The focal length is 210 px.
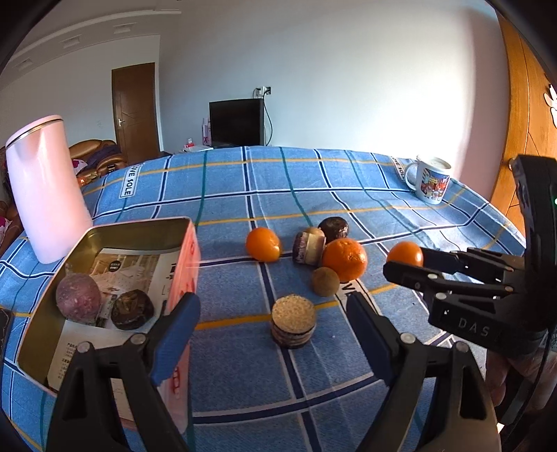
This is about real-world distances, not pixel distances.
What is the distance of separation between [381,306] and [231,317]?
14.0 cm

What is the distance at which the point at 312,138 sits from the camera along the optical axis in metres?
1.39

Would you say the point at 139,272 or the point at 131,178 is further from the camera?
the point at 131,178

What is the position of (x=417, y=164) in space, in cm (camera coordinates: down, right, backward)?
(-16.9, 33.4, -38.4)

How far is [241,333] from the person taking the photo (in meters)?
0.16

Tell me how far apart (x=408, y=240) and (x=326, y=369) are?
22.7cm

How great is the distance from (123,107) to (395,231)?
4.56 m

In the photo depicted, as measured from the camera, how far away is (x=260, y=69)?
137.6cm

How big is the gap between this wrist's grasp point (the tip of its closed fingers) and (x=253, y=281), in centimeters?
7.5

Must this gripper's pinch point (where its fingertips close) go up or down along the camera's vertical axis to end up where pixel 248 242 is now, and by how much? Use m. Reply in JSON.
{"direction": "up", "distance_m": 0.030}

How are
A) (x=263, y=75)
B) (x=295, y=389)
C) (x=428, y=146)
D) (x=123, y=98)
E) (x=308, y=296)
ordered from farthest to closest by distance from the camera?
(x=123, y=98) > (x=263, y=75) > (x=428, y=146) > (x=308, y=296) > (x=295, y=389)

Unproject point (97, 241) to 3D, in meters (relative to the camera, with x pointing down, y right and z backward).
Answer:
(0.004, -0.224, -0.205)

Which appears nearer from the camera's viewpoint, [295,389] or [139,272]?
[295,389]

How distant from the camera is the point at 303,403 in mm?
110

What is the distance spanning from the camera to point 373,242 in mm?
260

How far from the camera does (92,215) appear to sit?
303 millimetres

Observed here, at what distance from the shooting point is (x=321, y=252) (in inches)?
8.20

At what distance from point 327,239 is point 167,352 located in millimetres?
217

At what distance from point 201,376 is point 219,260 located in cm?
12.8

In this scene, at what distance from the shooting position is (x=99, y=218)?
0.976 ft

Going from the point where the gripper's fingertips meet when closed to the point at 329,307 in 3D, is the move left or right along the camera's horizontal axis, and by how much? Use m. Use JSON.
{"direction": "right", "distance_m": 0.052}

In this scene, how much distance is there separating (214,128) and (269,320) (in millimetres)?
2163

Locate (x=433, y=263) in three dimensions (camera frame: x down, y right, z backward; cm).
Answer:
(2.4, 14.6, -15.2)

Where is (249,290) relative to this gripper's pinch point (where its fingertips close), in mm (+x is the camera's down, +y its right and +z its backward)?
(15, -21, -62)

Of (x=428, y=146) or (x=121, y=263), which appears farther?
(x=428, y=146)

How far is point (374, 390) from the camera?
112 mm

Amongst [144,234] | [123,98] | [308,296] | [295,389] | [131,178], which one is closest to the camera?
[295,389]
